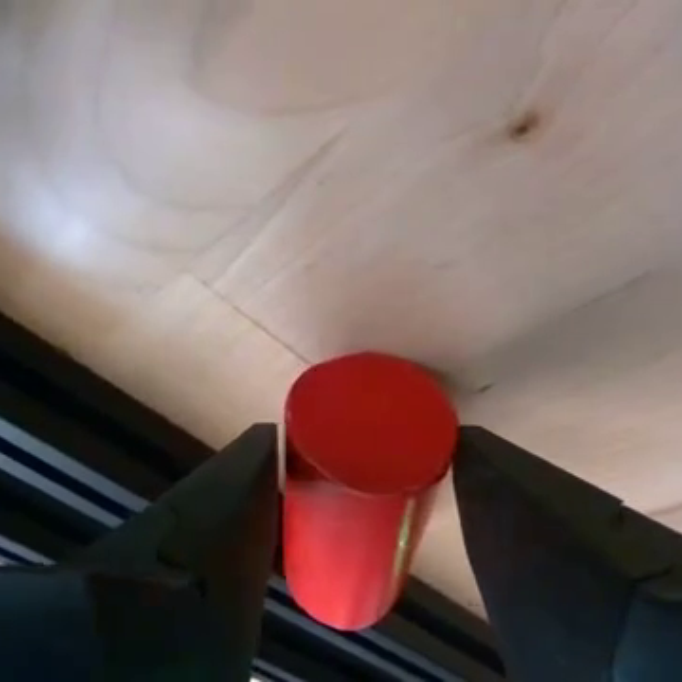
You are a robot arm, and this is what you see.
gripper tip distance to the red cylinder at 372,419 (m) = 0.010
